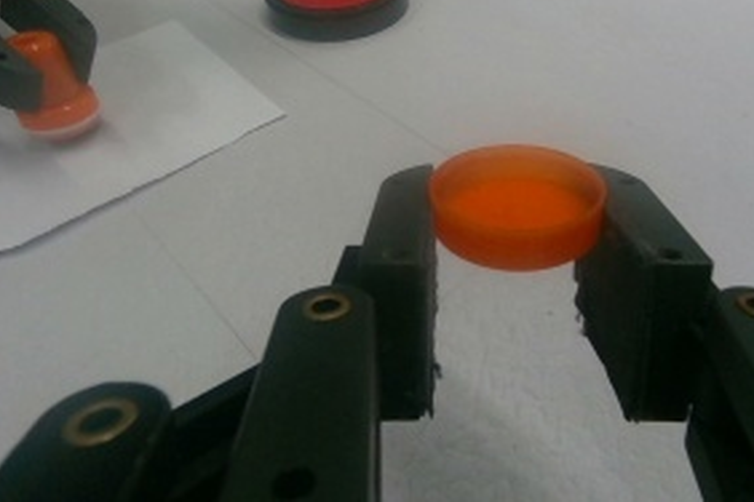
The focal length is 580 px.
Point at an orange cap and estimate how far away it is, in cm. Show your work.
Position in the image: (65, 118)
Edge pixels: (49, 34), (60, 137)
Span in the image = sqrt((60 - 49)**2 + (137 - 34)**2) = 104 px
Physical span ~ 3.6 cm
Distance = focal length * physical span / span in the image = 580 * 3.6 / 104 = 20.1 cm
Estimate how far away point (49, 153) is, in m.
0.214
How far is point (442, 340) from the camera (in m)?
0.157
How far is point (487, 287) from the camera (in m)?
0.169
